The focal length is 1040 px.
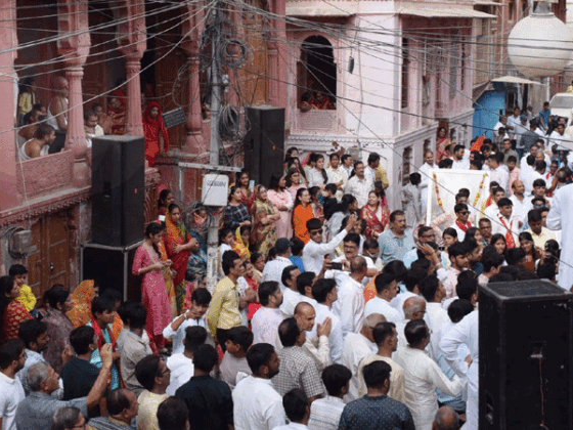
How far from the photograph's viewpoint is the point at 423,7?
2173 cm

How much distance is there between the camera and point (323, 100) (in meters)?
21.3

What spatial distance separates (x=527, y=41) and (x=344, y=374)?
8.03 metres

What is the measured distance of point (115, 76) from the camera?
16.3 metres

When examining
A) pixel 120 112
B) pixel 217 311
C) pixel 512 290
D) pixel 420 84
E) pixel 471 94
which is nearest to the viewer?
pixel 512 290

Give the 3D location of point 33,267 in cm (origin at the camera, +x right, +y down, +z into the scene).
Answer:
(-279, 58, 1155)

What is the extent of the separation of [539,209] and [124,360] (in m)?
6.03

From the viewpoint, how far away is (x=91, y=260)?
40.1 ft

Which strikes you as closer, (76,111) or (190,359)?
(190,359)

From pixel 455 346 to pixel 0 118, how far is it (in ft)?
18.1

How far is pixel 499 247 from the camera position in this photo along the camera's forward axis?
35.4ft

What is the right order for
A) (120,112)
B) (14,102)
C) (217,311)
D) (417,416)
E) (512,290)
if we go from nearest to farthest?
(512,290)
(417,416)
(217,311)
(14,102)
(120,112)

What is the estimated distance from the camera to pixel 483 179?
46.8ft

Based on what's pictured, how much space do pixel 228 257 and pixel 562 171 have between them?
7.46 m

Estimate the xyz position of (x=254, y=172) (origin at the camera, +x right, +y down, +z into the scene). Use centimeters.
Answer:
(-44, -58, 1429)

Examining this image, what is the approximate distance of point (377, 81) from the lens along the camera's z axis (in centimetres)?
2074

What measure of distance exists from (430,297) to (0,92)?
5.03 meters

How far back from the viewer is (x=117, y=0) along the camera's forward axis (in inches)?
532

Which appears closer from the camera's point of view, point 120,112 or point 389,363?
point 389,363

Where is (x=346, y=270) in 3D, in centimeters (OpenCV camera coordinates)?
(58, 54, 999)

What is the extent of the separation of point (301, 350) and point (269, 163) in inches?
288

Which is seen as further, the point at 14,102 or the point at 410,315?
the point at 14,102

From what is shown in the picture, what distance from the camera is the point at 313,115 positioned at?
820 inches
